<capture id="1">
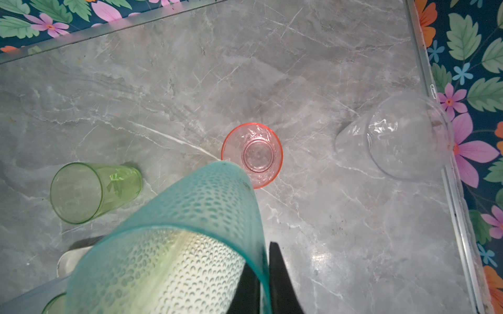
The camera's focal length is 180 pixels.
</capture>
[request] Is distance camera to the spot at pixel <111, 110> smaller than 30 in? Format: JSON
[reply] {"answer": true}
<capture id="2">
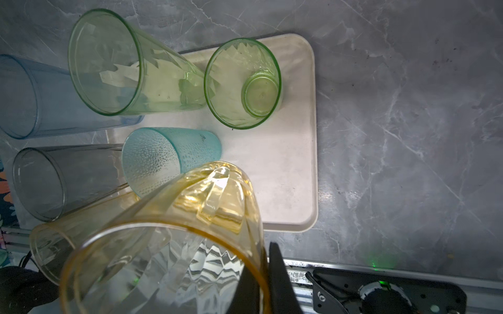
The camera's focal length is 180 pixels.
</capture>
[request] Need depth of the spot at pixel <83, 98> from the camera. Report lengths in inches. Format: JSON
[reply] {"answer_in": 6.5}
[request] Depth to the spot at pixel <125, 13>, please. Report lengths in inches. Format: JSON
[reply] {"answer_in": 12.0}
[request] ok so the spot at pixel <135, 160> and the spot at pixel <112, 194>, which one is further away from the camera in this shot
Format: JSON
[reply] {"answer": "spot at pixel <112, 194>"}
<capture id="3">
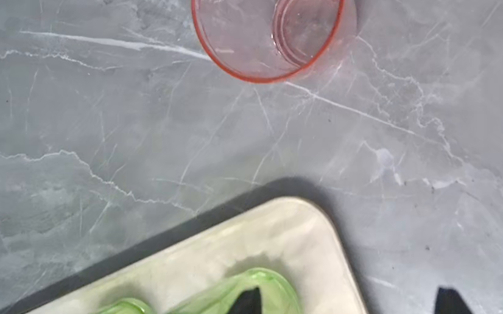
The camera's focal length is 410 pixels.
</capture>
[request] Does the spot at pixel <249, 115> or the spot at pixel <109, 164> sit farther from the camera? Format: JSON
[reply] {"answer": "spot at pixel <109, 164>"}
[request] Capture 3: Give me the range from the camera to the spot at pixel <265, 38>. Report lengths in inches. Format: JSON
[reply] {"answer_in": 11.8}
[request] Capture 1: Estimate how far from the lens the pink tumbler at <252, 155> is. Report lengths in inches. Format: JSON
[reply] {"answer_in": 12.9}
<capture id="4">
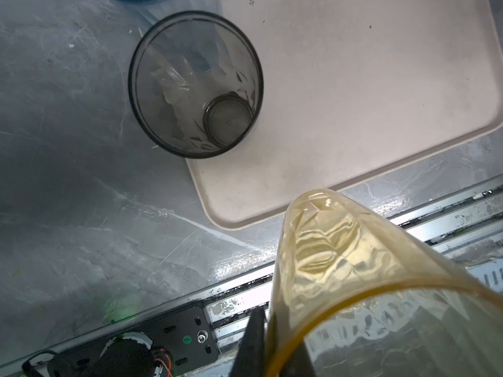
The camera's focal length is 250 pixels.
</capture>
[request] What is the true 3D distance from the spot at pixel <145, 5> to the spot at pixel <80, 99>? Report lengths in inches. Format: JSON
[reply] {"answer_in": 8.1}
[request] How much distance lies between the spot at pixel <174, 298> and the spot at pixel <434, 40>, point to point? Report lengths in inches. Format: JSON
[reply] {"answer_in": 16.9}
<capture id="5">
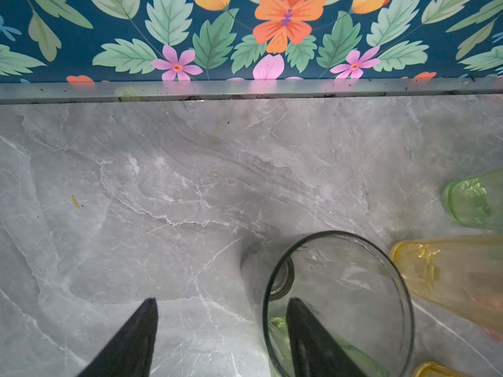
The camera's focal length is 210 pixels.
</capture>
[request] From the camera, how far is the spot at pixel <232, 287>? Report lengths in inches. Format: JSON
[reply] {"answer_in": 9.5}
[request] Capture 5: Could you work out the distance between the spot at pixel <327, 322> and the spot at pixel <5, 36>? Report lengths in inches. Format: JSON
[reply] {"answer_in": 16.2}
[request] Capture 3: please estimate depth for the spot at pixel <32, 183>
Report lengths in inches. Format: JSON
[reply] {"answer_in": 15.9}
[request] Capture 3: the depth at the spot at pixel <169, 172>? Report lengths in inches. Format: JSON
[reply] {"answer_in": 13.6}
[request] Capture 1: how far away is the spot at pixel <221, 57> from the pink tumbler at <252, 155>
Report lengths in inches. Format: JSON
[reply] {"answer_in": 7.3}
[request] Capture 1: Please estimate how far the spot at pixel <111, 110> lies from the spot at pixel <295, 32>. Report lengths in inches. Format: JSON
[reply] {"answer_in": 15.1}
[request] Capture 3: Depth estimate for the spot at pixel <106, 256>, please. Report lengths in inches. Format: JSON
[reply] {"answer_in": 14.9}
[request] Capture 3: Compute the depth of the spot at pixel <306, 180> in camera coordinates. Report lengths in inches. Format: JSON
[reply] {"answer_in": 11.7}
